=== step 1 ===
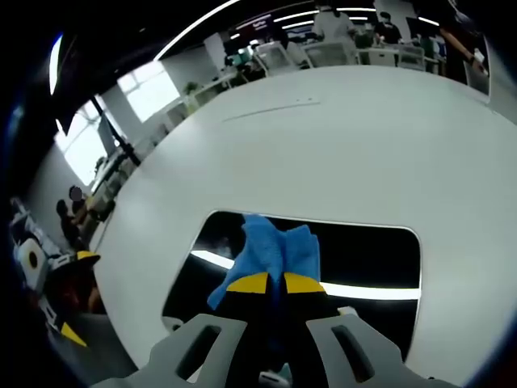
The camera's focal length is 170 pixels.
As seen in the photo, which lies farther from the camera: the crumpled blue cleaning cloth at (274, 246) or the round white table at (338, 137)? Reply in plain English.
The round white table, it's more distant.

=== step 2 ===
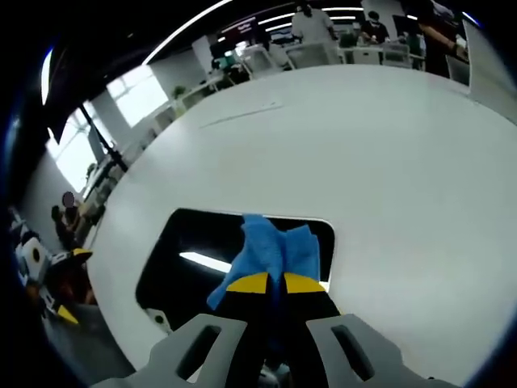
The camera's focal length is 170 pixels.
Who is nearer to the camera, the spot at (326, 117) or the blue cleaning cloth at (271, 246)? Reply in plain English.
The blue cleaning cloth at (271, 246) is nearer.

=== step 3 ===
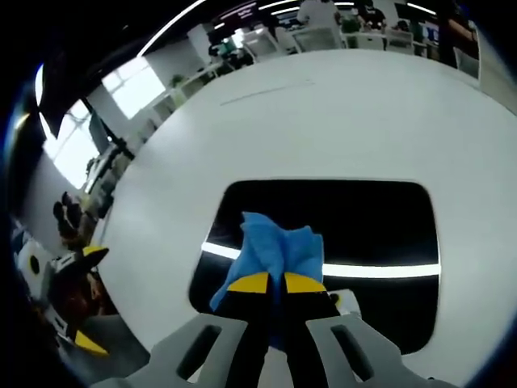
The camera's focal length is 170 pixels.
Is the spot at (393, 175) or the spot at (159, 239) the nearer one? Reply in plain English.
the spot at (393, 175)

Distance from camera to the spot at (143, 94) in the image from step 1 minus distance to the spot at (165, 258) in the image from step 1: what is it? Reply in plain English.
Around 114.1in, I think.

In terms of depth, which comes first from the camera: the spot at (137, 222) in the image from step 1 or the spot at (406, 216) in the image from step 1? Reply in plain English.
The spot at (406, 216) in the image from step 1 is nearer the lens.

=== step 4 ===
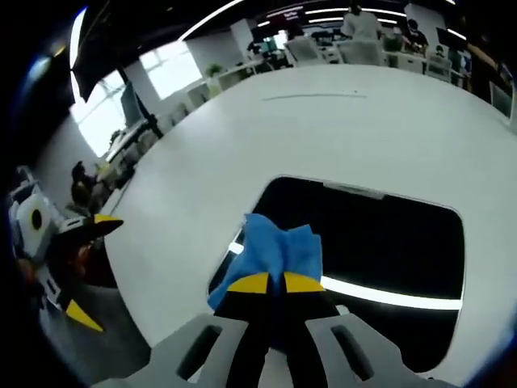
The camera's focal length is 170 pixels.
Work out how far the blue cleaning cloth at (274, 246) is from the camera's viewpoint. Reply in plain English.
4.6in, roughly.

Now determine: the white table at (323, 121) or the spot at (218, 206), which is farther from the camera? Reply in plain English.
The white table at (323, 121) is the more distant one.

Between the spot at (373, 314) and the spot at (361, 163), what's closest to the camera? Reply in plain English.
The spot at (373, 314).

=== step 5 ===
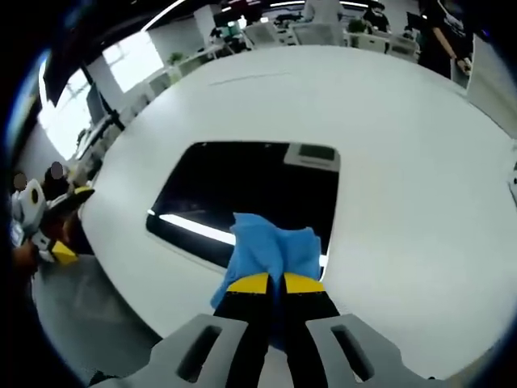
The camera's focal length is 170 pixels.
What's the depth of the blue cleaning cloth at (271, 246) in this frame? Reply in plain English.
Approximately 4.6in.

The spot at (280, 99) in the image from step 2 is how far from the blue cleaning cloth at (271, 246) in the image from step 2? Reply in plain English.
Close to 17.0in.

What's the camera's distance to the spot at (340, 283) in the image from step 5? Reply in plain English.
The spot at (340, 283) in the image from step 5 sits about 4.6in away.

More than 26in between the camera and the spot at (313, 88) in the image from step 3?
no

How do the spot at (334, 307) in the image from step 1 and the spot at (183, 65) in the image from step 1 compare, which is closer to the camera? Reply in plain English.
Closer: the spot at (334, 307) in the image from step 1

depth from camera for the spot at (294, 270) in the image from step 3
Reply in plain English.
Roughly 4.3in from the viewpoint.

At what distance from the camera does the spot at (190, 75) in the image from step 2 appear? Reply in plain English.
Looks like 160.9in.

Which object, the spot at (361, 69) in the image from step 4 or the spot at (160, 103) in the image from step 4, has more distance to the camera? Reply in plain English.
The spot at (160, 103) in the image from step 4 sits farther back.

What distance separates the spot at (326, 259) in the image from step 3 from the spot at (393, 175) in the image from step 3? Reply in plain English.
roughly 4.5in

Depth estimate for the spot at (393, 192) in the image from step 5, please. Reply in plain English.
Looks like 5.8in.

